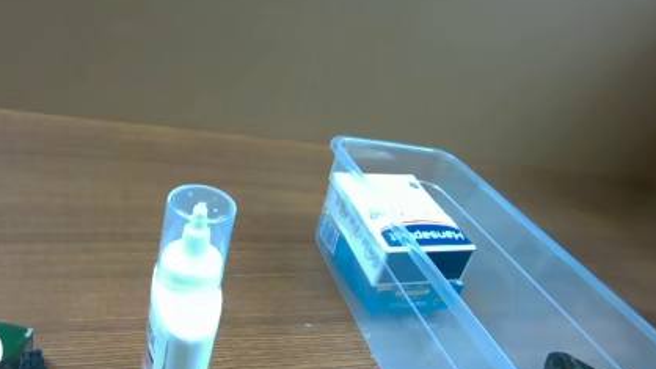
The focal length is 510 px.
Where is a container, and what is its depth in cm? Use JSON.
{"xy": [460, 354], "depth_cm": 27.2}
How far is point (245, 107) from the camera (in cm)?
62.8
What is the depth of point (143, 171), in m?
0.505
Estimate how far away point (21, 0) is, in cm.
49.5
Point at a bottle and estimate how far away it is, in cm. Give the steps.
Location: (185, 300)
Opposite edges: (150, 316), (216, 326)
Size in pixels = sqrt((216 - 150)^2 + (326 - 316)^2) = 67 px
True size: about 2.9 cm
Distance = focal length * true size / size in pixels = 510 * 2.9 / 67 = 22.1 cm
